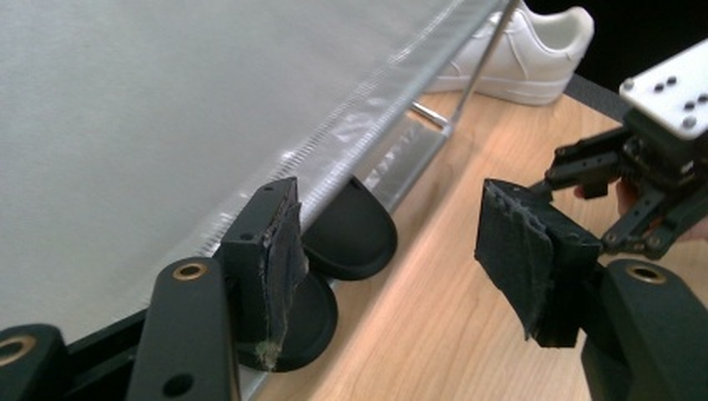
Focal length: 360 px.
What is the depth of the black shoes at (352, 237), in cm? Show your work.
Physical span ≈ 8.3 cm
Opposite edges: (319, 271), (383, 208)
Span in pixels = sqrt((383 - 319)^2 + (271 - 208)^2) = 90 px
Depth = focal length * physical span / span in pixels = 360 * 8.3 / 90 = 33.2 cm
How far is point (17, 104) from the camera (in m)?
0.164
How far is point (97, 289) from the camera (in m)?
0.136
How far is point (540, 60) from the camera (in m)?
0.414
